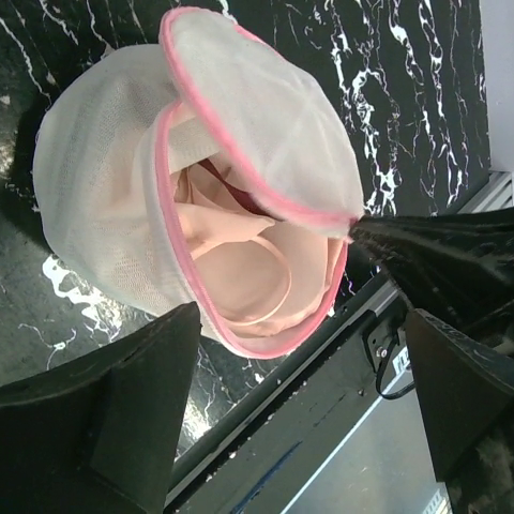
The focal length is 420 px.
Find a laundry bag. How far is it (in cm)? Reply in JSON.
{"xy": [160, 220], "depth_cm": 17.0}
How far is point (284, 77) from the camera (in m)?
0.21
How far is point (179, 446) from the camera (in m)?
0.35
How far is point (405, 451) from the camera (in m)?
0.63
